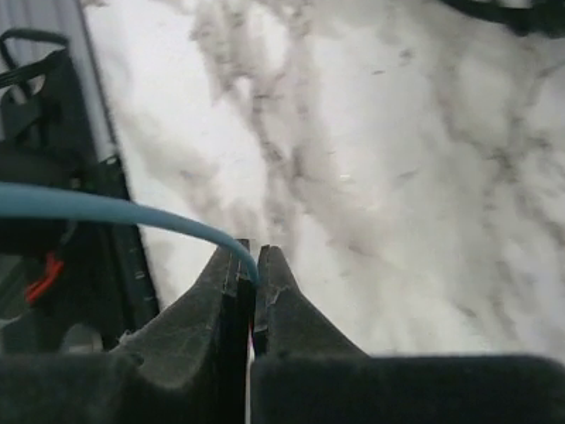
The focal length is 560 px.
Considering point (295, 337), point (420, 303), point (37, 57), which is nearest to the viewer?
point (295, 337)

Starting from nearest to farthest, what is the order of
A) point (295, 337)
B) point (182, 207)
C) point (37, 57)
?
point (295, 337) < point (182, 207) < point (37, 57)

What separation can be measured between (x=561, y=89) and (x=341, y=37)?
9.9cm

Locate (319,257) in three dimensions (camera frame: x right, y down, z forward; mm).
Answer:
(17, 20, 249)

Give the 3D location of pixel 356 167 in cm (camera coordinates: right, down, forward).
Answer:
(3.3, -2.0, 24.4)

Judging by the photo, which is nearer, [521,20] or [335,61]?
[521,20]

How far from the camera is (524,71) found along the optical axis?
21.1 centimetres

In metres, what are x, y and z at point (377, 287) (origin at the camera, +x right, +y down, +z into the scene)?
(0.040, 0.031, 0.234)

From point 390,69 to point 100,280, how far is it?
0.629 feet

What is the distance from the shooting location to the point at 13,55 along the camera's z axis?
0.342 meters

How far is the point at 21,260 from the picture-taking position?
35.6cm

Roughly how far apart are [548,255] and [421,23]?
0.109 meters

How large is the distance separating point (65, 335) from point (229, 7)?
0.678 feet

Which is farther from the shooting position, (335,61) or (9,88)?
(9,88)

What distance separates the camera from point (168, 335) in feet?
0.284

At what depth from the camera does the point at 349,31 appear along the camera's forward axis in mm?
253

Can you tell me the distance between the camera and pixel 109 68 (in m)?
0.337

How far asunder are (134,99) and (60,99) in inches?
2.31

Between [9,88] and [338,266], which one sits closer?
[338,266]

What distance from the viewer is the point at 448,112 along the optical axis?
225 mm

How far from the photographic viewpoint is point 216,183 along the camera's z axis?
284 millimetres

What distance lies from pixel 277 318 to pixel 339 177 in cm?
16.1

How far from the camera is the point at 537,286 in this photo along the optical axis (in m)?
0.202
